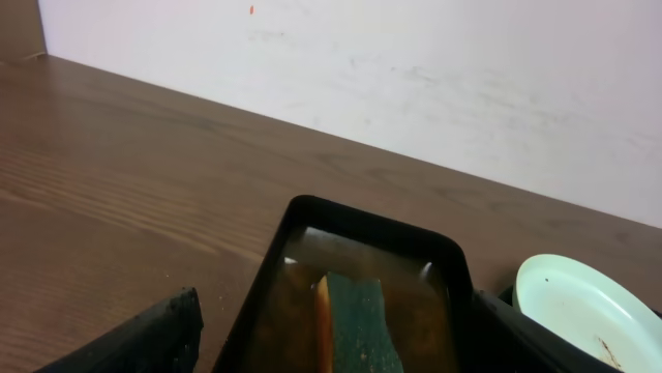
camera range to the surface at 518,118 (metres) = 0.561
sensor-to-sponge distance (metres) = 0.256
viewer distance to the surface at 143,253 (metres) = 0.294
